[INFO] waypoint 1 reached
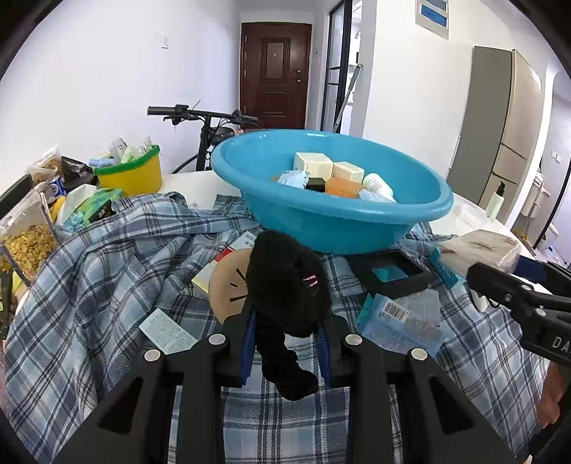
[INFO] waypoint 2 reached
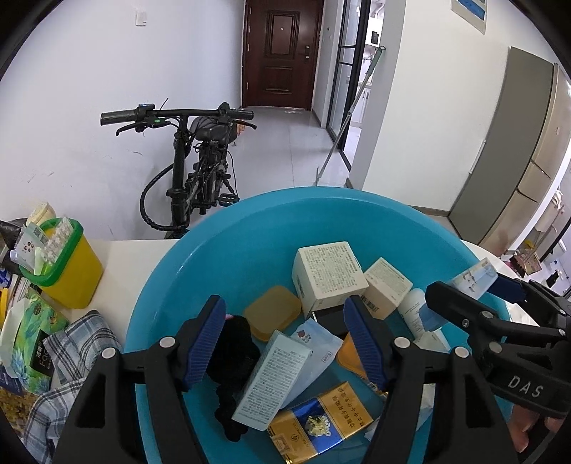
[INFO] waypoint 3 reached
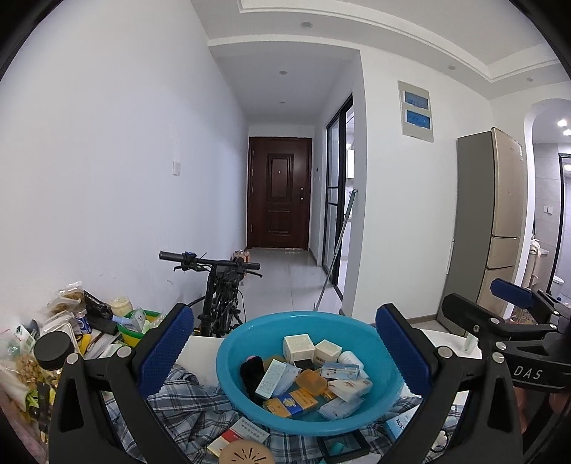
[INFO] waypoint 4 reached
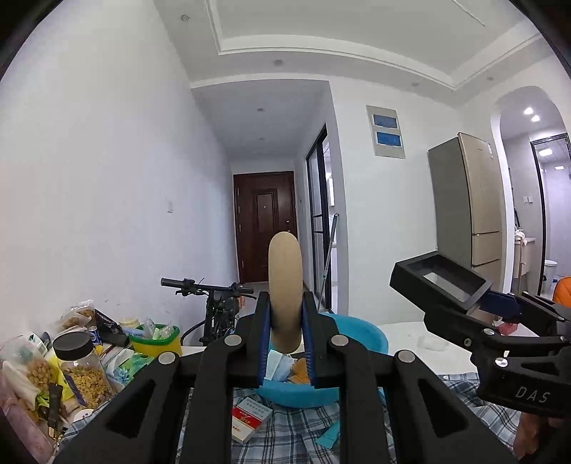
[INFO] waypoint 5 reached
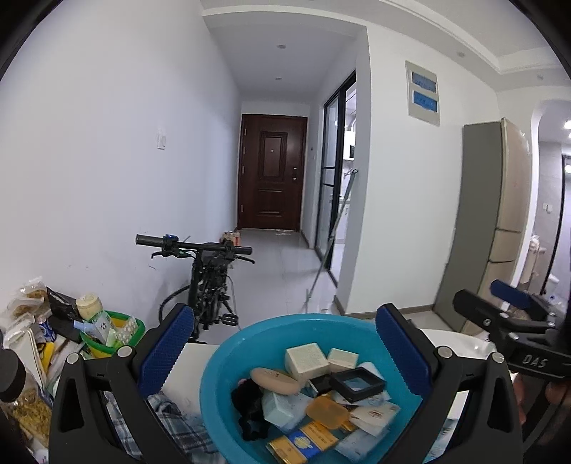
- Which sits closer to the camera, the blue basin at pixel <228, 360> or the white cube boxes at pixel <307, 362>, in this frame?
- the blue basin
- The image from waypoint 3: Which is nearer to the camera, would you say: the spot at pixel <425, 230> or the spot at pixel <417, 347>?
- the spot at pixel <417, 347>
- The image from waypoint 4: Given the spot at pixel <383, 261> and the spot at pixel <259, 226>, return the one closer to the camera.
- the spot at pixel <383, 261>
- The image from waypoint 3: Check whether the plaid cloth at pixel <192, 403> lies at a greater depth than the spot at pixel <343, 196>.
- no
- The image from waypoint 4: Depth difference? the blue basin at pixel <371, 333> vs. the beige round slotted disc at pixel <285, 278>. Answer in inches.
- approx. 13.0 inches
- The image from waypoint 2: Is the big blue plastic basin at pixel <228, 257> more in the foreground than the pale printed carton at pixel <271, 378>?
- no
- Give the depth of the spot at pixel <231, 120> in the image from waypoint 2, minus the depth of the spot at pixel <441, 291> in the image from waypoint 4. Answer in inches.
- 18.3 inches
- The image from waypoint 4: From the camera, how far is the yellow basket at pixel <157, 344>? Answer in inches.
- approx. 16.7 inches
